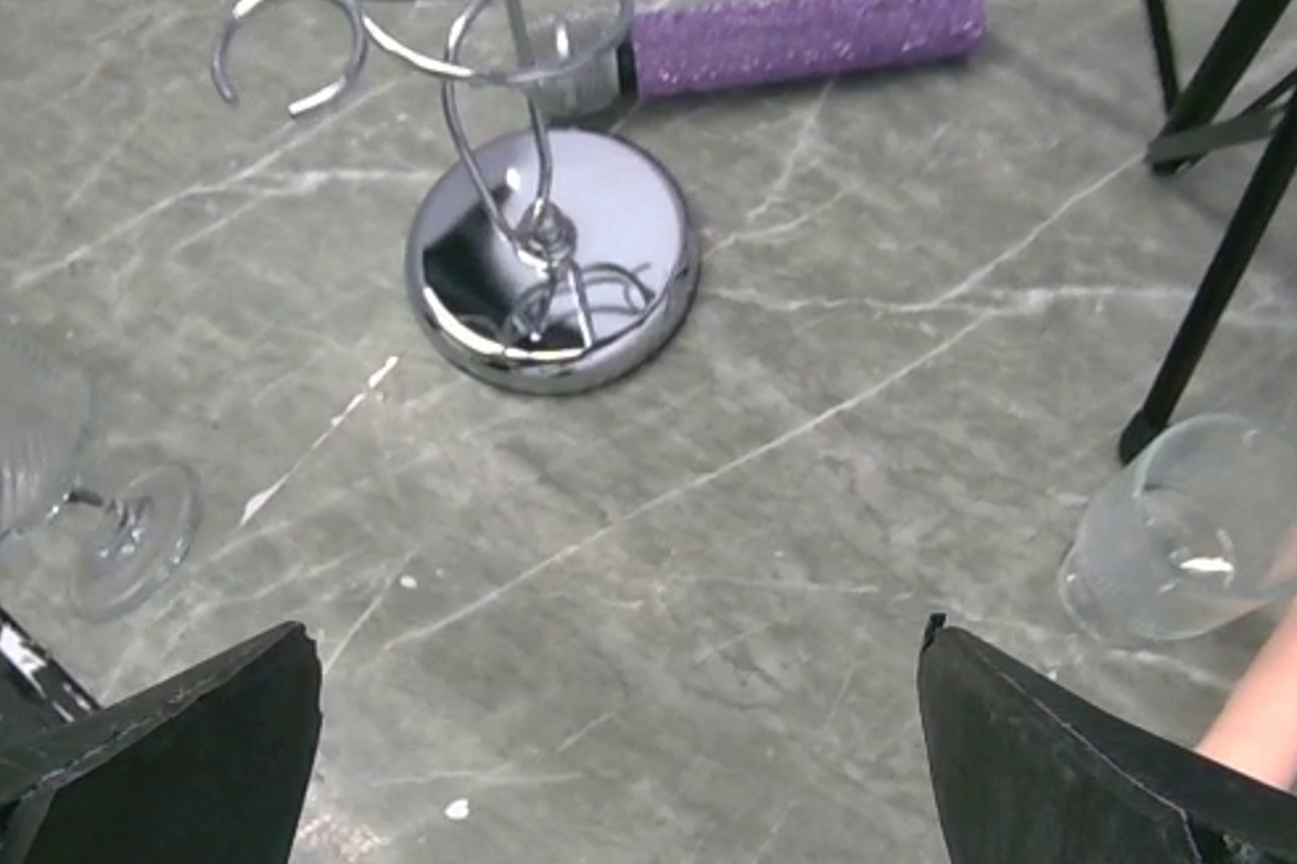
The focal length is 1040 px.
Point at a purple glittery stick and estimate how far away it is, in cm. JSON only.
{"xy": [714, 48], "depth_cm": 52.5}
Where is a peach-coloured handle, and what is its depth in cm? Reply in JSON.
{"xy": [1263, 735], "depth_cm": 40.5}
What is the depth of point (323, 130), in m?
0.568
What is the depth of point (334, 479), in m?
0.503
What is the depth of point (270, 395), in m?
0.520
